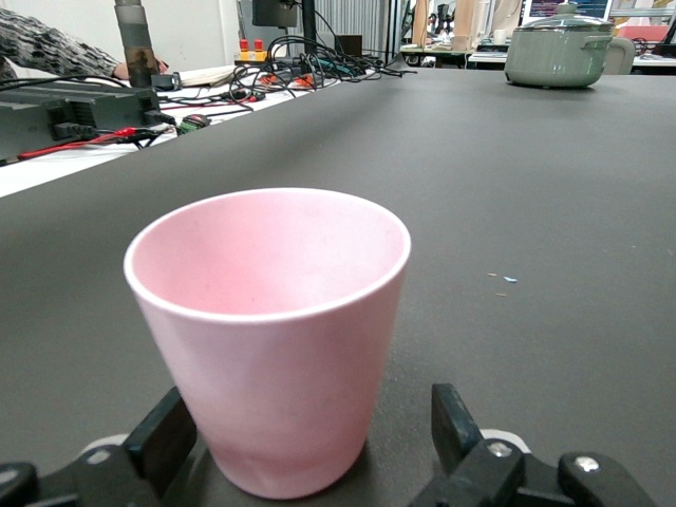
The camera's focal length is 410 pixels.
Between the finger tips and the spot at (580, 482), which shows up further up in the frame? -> The finger tips are further up in the frame.
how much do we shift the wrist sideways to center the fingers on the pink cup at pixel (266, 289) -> Estimate: 1.7 cm left.
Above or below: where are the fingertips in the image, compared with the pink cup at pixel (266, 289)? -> The fingertips appear below the pink cup at pixel (266, 289) in the image.
